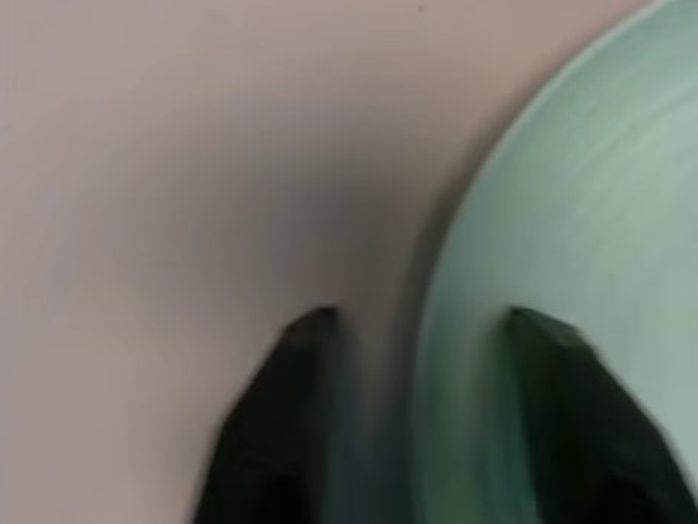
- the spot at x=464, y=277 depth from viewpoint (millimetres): 111
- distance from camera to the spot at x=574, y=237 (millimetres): 112
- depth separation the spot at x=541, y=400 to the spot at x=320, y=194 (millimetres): 34
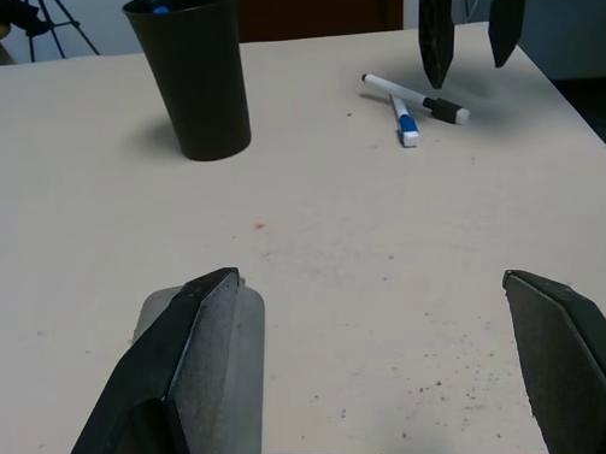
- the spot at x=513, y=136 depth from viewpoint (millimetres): 348
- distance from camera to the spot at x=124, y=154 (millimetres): 405
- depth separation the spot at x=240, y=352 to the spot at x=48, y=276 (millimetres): 92
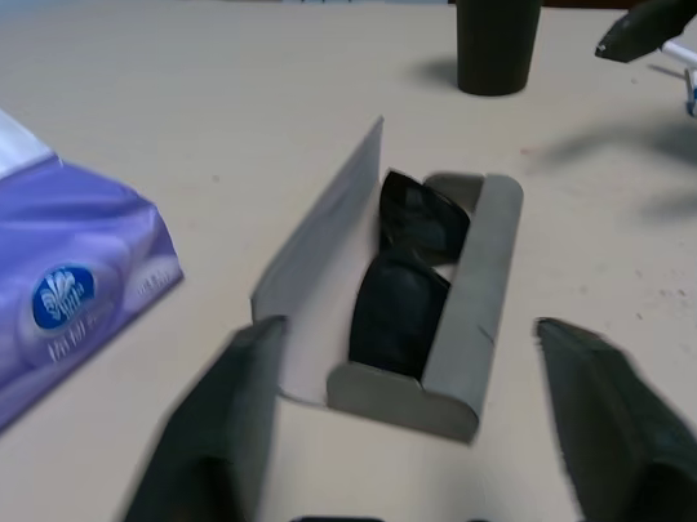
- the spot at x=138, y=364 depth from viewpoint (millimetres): 217
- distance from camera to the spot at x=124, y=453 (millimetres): 182
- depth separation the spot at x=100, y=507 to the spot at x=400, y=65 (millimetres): 338
